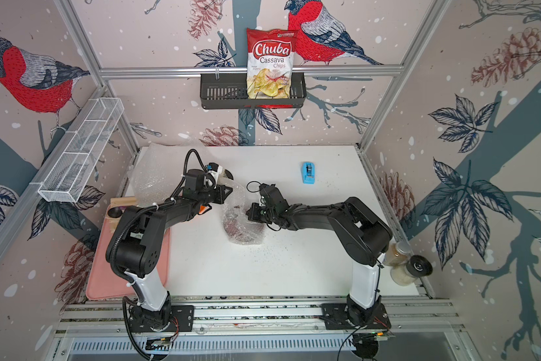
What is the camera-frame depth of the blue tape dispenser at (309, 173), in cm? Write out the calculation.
Edges: (309, 161), (309, 185)
Real span ≈ 11.2 cm
Span in pixels = 185 − 161 = 24 px
Focal length ≈ 240 px
Distance = focal length × real span ÷ span in pixels = 240 × 11.2 ÷ 24 = 112.0 cm
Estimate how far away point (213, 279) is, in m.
0.835
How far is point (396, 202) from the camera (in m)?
1.031
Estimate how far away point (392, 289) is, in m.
0.806
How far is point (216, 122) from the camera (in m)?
1.161
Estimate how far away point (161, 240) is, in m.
0.525
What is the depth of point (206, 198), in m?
0.821
